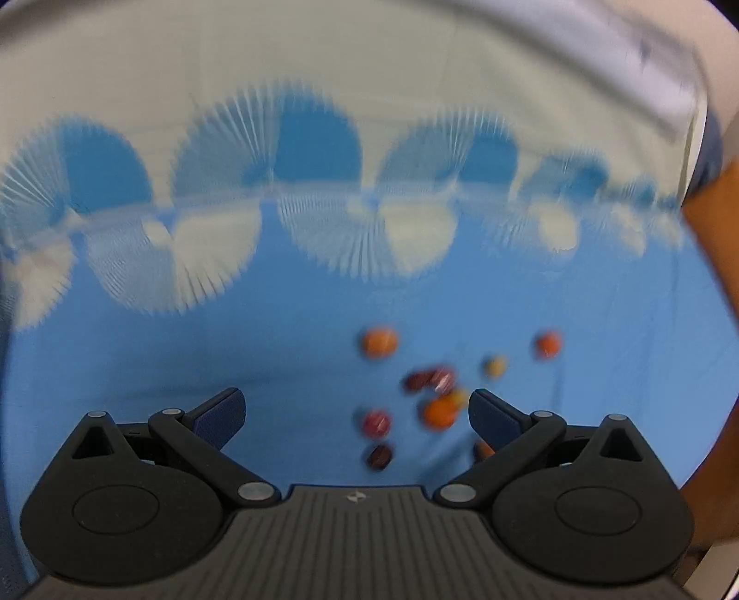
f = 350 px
**Question:** Taking depth into account, what's the distance between the surface at <277, 108> and the surface at <502, 57>? A rough figure will do.
**Answer:** It's about 0.33 m.

**Question:** Would you say the surface at <165, 279> sits under 0.28 m away from the camera? (yes/no)
**Answer:** No.

**Question:** Estimate the real-world distance between the surface at <401, 222> and the surface at <109, 392>. A rough figure will do.
**Answer:** Just about 0.47 m.

**Question:** Range to the surface at <502, 57>? A rough figure will do.
**Answer:** Around 0.37 m.

**Question:** Give me the range from the camera to the surface at <109, 392>. A rough figure will do.
**Answer:** Depth: 0.32 m.

